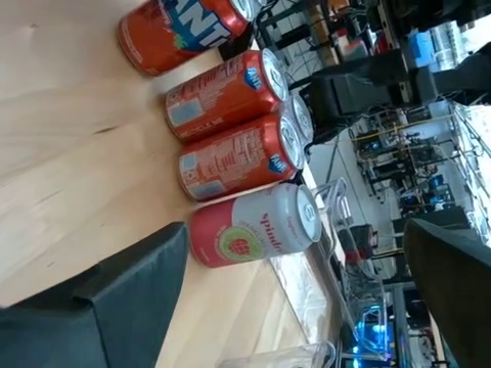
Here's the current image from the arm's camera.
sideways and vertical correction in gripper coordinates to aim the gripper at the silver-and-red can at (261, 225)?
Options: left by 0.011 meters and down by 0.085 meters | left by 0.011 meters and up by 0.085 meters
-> left by 0.011 meters and down by 0.085 meters
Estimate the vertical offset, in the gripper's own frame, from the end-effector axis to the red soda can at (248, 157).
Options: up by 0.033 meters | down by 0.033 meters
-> down by 0.033 meters
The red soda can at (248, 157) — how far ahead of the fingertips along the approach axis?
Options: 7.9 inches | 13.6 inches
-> 7.9 inches
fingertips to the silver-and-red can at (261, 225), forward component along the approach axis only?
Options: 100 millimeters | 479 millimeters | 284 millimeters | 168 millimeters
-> 168 millimeters
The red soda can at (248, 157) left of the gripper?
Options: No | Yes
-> Yes
